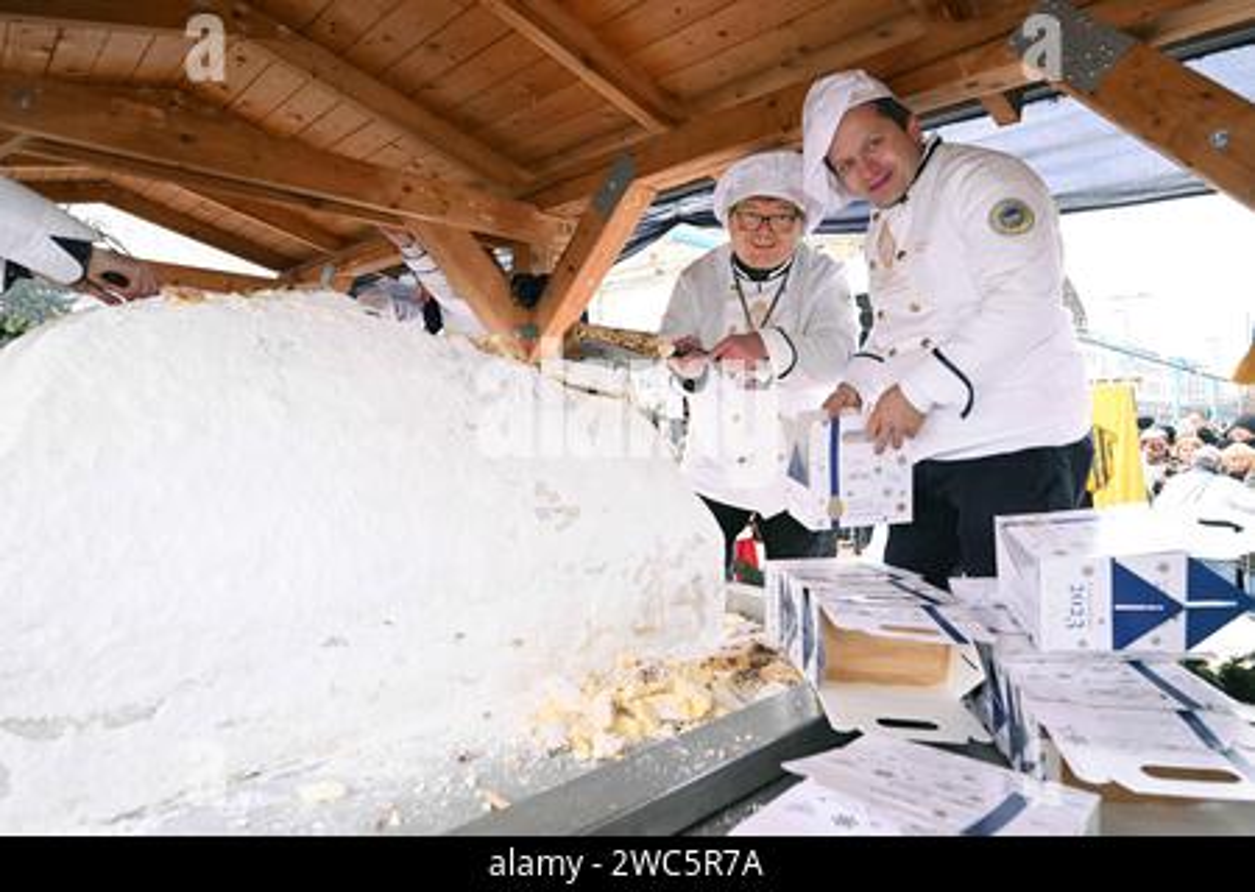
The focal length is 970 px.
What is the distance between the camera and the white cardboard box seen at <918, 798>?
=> About 3.3 ft from the camera.
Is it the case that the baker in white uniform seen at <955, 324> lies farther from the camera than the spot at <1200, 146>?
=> No
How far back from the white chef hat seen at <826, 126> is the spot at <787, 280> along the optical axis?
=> About 1.2 ft.
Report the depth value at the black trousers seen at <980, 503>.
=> It's about 6.0 ft away.
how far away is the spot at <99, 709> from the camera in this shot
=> Close to 3.4 ft.
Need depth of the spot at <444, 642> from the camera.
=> The camera is 4.0 ft from the spot at <444, 642>.
